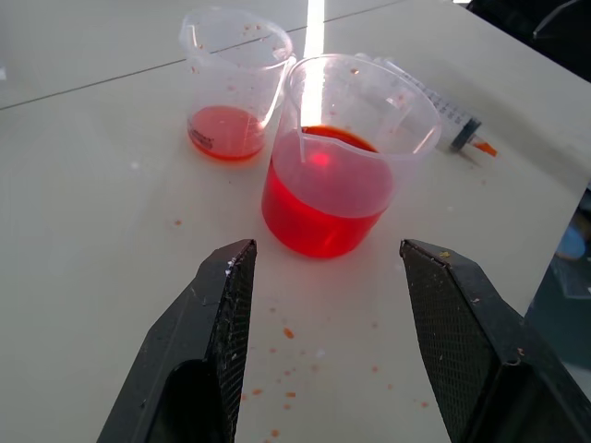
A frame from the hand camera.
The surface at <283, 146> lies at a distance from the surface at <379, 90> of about 0.082 metres.
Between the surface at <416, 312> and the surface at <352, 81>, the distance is 0.191 metres.
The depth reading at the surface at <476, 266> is 0.076 metres.
